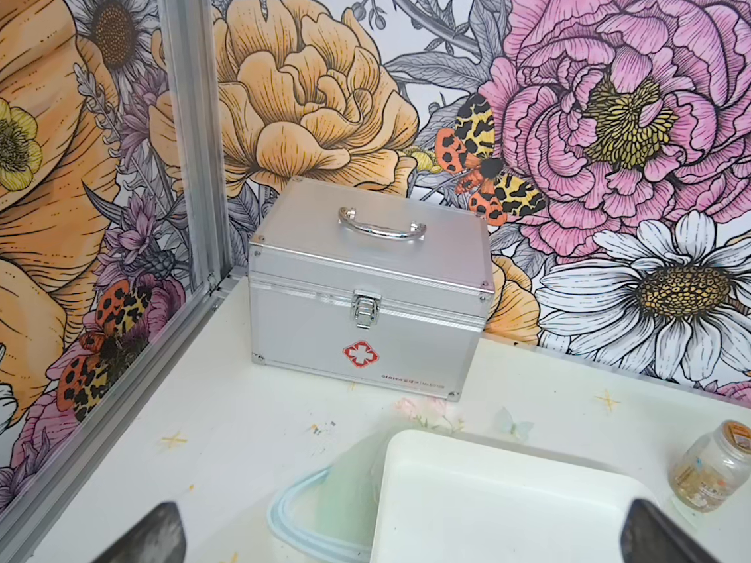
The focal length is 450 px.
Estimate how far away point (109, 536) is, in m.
0.372
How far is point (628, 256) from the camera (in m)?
0.563
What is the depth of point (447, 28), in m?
0.469
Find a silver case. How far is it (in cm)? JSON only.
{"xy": [323, 268], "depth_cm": 45.0}
